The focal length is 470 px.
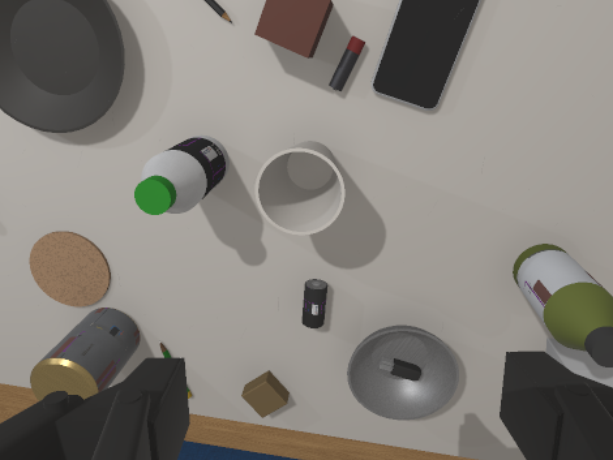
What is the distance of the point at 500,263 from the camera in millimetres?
508

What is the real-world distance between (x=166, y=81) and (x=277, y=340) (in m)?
0.32

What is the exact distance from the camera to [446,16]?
42.1 cm

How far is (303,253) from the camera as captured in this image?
20.77 inches

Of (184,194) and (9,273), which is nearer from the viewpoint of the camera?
(184,194)

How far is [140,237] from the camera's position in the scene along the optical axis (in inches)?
21.31

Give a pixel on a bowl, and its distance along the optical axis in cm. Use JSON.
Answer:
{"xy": [395, 388], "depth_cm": 56.7}

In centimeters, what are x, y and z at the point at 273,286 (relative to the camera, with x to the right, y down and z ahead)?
(-3.9, 6.5, 54.6)

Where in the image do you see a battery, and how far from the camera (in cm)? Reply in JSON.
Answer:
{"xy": [347, 63], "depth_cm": 43.8}

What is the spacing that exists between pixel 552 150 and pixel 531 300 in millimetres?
150

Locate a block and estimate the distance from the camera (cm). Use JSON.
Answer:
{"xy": [294, 17], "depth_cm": 39.5}

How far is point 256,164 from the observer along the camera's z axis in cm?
49.6

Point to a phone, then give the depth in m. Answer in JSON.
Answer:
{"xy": [427, 37], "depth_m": 0.428}

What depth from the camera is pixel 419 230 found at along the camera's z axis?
1.654 ft

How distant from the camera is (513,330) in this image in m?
0.54

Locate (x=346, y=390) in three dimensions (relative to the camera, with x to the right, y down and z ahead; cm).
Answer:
(5.0, 20.2, 58.9)

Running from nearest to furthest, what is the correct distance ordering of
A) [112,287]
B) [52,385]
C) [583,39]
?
1. [583,39]
2. [52,385]
3. [112,287]

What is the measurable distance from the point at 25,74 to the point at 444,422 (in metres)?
0.62

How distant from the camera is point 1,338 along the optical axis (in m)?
0.61

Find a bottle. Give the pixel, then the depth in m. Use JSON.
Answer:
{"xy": [181, 176], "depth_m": 0.394}

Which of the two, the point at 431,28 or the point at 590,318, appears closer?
the point at 590,318

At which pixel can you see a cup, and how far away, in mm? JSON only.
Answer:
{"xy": [300, 189], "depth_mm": 492}

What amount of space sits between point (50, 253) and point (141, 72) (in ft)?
0.81
